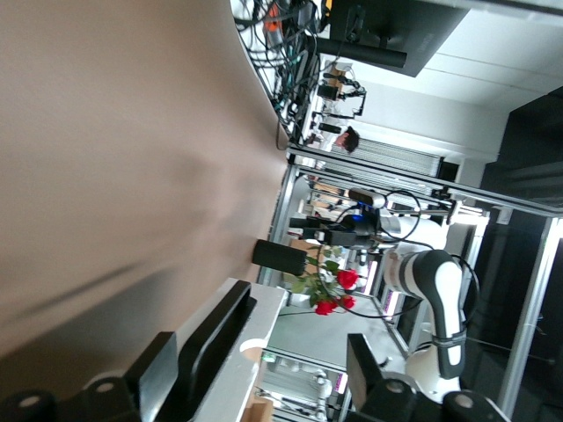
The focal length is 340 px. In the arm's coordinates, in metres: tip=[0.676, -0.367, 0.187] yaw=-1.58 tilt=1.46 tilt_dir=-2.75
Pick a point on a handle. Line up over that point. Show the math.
Handle: at (210, 338)
Going straight down, the gripper lands: left of the picture
Gap right in the picture ≈ -0.011 m (as if seen from straight overhead; perspective puts the point's pixel right of the landing spot)
Gap up in the picture ≈ -0.091 m
Picture right, in the arm's axes = (cos(yaw), sin(yaw)) = (cos(-1.58), sin(-1.58)) = (-0.009, -1.000)
Picture up, in the arm's axes = (-sin(yaw), cos(yaw)) = (1.000, -0.009)
Move = gap right × picture right + gap up × picture up = -0.011 × (-0.009, -1.000) + (-0.091) × (1.000, -0.009) = (-0.091, 0.012) m
Goal = tip + move = (0.676, -0.367) + (-0.091, 0.012) = (0.585, -0.355) m
Length of the move = √((-0.091)² + 0.012²) = 0.092 m
Lined up already (within 0.02 m)? 0.092 ≥ 0.02, so no
